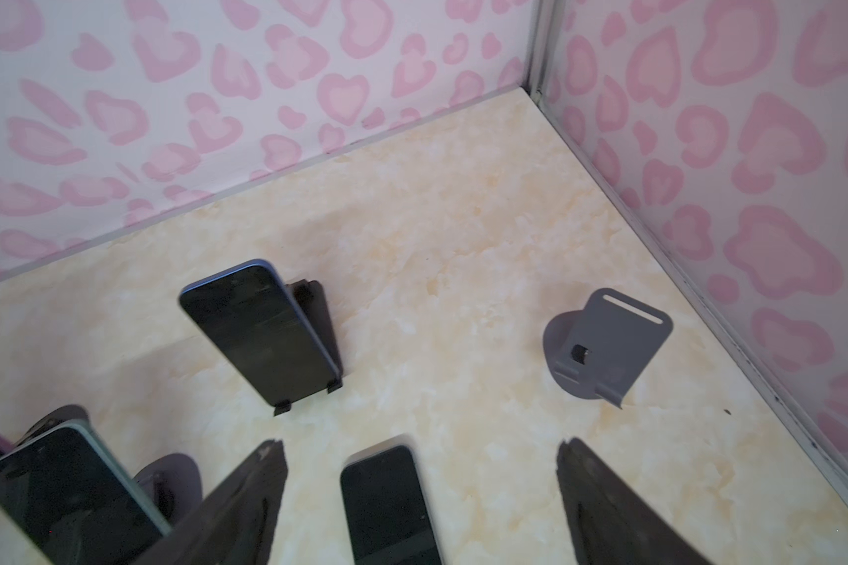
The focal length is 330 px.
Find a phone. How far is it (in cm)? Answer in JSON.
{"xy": [382, 498], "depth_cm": 29.0}
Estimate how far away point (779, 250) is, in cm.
30.6
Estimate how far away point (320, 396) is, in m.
0.34
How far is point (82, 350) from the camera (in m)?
0.40
